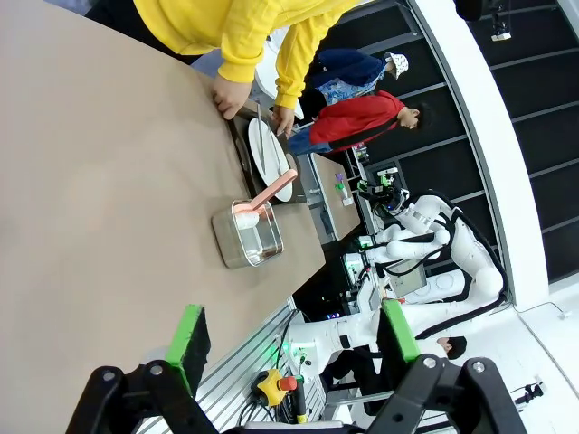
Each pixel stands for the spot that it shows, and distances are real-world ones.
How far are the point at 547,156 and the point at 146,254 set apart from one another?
481.5 centimetres

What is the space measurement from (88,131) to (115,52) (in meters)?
0.183

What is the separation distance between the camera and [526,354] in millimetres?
2964

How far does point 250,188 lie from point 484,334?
4.361 m

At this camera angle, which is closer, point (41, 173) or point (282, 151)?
point (41, 173)

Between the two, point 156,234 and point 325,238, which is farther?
point 325,238

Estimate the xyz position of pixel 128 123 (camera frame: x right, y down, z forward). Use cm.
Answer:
(-24.7, -15.2, 45.0)

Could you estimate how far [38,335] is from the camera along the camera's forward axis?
240 millimetres

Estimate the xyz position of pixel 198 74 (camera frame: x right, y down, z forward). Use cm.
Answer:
(-21.3, -35.0, 70.7)

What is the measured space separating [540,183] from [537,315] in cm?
180.4

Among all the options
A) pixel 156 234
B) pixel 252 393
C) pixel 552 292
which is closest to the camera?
pixel 156 234

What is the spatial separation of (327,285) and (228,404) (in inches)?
57.31

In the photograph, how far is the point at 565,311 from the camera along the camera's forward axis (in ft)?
10.293

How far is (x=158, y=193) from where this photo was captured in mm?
481

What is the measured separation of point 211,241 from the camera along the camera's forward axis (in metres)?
0.574

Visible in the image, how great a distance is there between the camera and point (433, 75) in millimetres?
3862

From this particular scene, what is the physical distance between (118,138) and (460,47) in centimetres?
462.7

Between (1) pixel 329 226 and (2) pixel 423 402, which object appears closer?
(2) pixel 423 402

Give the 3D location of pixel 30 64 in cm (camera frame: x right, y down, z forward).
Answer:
(-32.3, -19.8, 28.4)

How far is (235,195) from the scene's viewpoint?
0.710m

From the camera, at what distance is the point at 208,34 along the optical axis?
677 millimetres

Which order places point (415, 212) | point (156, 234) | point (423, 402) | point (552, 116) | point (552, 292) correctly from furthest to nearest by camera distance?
point (552, 292)
point (552, 116)
point (415, 212)
point (156, 234)
point (423, 402)

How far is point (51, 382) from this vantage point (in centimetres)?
23.3
